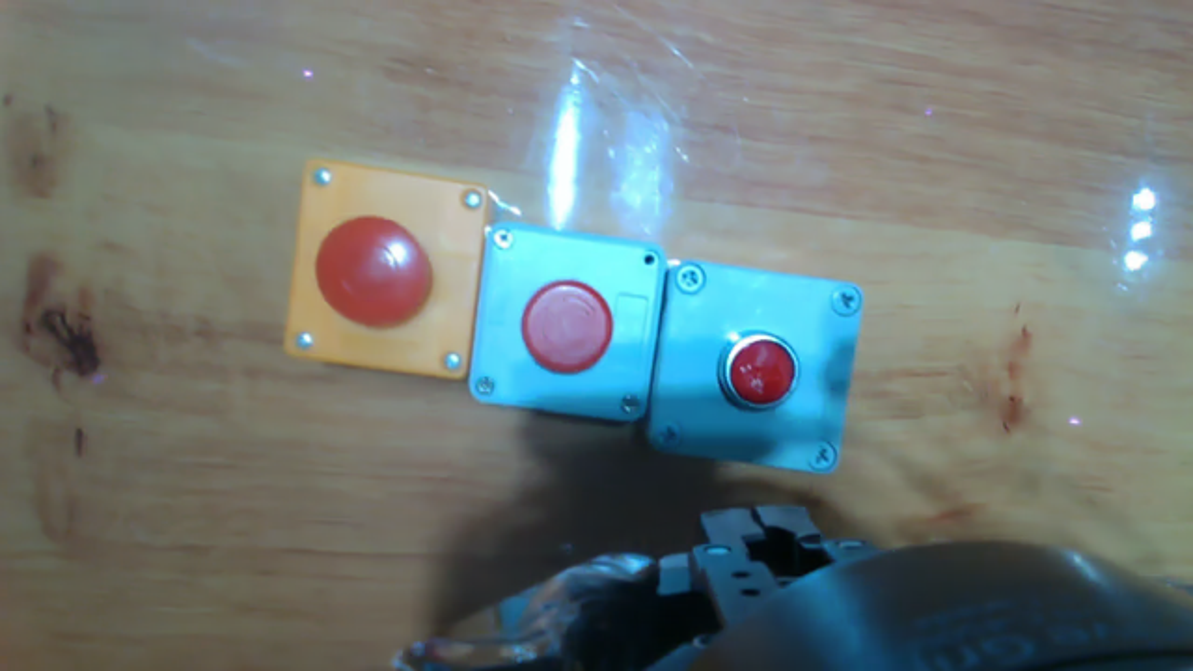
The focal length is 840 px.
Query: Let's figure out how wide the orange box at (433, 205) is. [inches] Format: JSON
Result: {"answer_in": 2.8}
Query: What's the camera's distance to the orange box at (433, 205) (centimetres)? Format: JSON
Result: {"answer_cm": 33.2}
